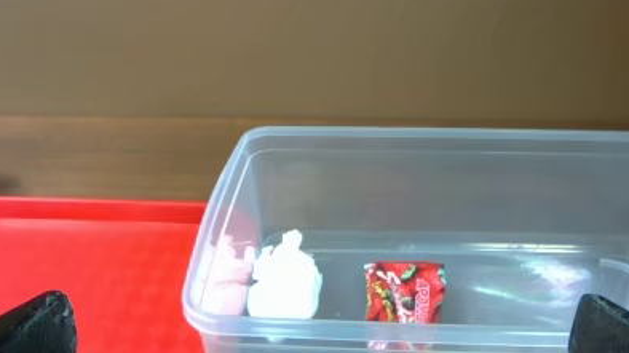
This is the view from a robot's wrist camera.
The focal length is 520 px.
Input: camera to the red snack wrapper distance pls
Report lengths in cm.
Output: 35.4 centimeters
Input: Measure how far the white tissue at (286, 273) is from the gripper's fingertips. Report lengths in cm.
Output: 24.4 centimeters
Input: Tell me the sideways offset of the red snack wrapper relative to the end effector. Report lengths in cm.
Output: right 5.4 centimeters
